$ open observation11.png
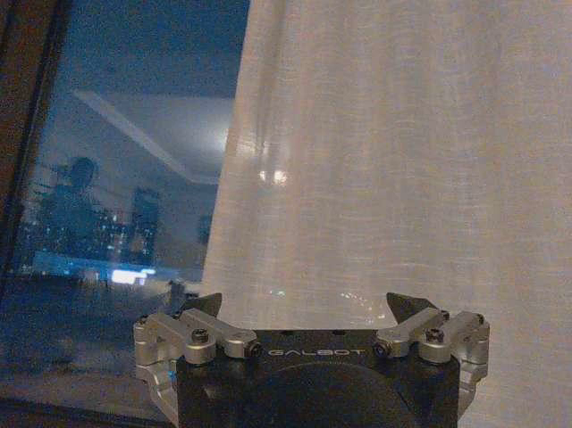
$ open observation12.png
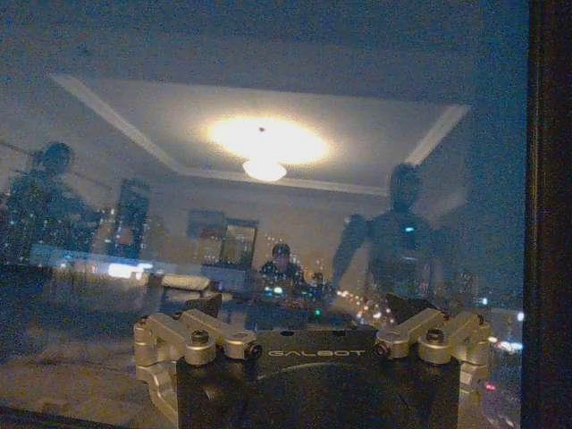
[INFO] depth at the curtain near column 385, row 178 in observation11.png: 331 mm.
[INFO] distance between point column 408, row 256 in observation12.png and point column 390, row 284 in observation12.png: 41 mm.
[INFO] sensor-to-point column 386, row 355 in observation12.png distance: 118 mm.
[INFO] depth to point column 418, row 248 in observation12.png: 412 mm.
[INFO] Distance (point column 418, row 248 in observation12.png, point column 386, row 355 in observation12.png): 326 mm.
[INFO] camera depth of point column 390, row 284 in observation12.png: 410 mm.
